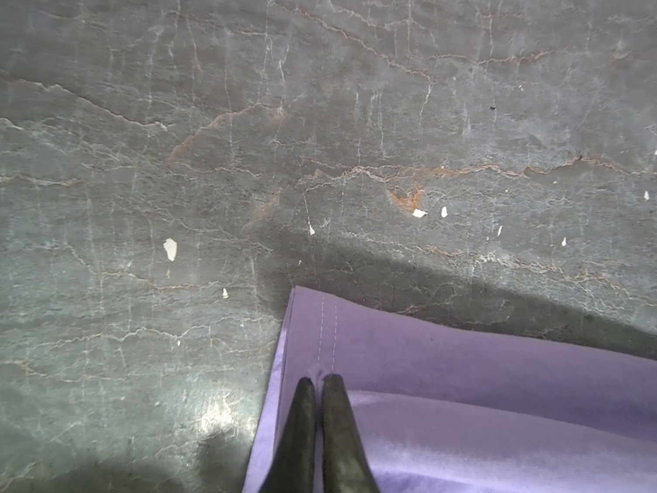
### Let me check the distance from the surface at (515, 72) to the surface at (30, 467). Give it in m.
Looks like 0.314m.

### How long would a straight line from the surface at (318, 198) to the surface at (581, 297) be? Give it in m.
0.159m

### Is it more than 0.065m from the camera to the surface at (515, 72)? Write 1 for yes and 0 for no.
1

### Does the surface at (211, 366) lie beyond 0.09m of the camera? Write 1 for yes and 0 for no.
1

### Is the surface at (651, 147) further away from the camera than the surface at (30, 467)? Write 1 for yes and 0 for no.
1

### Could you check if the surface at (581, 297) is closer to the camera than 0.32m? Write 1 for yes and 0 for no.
1

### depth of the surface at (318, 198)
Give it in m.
Around 0.153m.

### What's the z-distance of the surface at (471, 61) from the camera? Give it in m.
Maybe 0.158m.

